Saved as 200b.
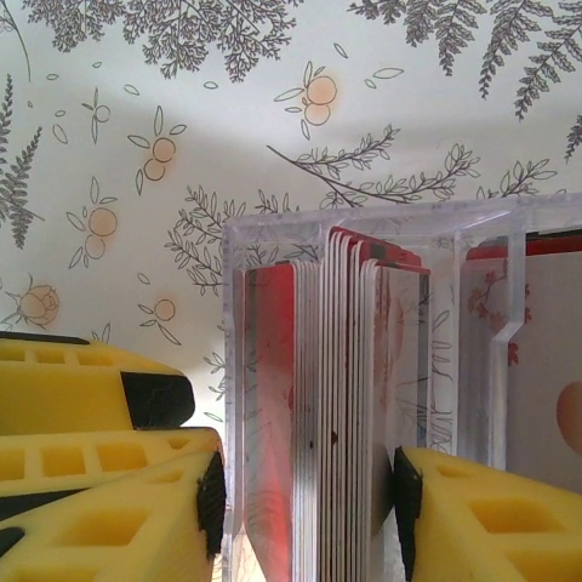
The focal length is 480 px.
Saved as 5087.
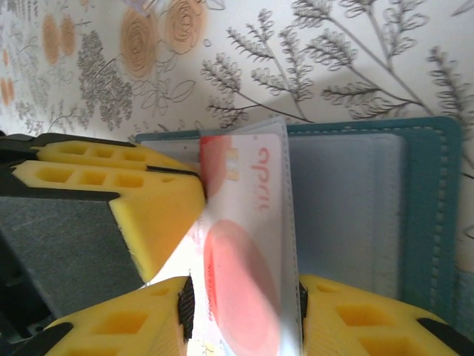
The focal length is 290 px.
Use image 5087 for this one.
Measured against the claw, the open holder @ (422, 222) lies right.
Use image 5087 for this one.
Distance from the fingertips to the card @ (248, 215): 2.4 centimetres.
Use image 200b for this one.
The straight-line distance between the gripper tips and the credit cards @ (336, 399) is 2.1 centimetres.
